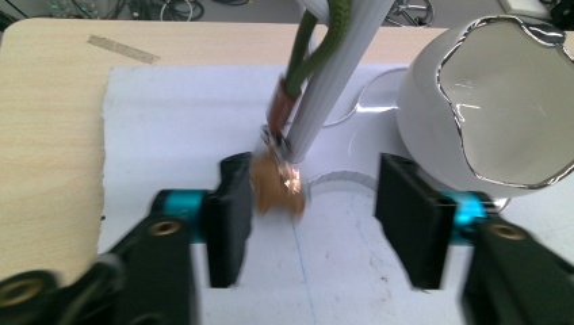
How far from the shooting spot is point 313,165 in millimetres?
236

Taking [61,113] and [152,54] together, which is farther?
[152,54]

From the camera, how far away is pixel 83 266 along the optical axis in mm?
202

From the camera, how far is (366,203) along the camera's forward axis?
0.246 metres

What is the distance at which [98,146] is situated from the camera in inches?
9.46

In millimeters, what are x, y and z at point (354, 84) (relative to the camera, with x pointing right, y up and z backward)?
(66, 77, -292)

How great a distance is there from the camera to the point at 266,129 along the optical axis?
0.737ft

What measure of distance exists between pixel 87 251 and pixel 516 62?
0.354m

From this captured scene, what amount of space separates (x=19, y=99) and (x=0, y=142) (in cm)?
4.2

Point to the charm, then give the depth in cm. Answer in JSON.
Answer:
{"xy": [278, 186], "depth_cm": 21.7}

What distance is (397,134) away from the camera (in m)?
0.268

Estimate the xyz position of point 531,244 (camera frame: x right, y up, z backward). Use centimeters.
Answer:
(5.5, -1.8, -6.5)

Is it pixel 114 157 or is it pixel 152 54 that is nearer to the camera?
pixel 114 157

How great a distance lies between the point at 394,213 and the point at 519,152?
0.213 meters

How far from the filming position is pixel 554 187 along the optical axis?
299 mm

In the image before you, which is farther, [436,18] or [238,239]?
[436,18]

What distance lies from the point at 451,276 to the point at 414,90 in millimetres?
151

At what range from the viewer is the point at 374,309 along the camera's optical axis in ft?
0.693
